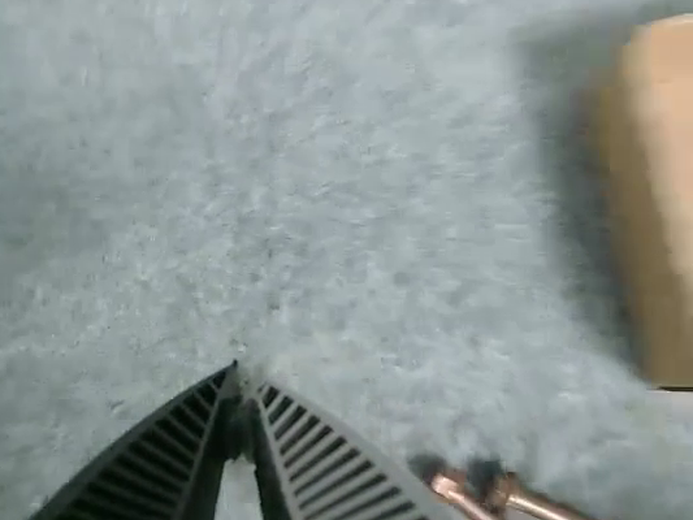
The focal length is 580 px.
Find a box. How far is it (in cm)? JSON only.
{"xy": [662, 204], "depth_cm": 23.6}
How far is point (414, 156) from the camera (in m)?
0.299
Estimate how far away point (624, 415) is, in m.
0.271
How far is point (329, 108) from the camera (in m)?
0.309
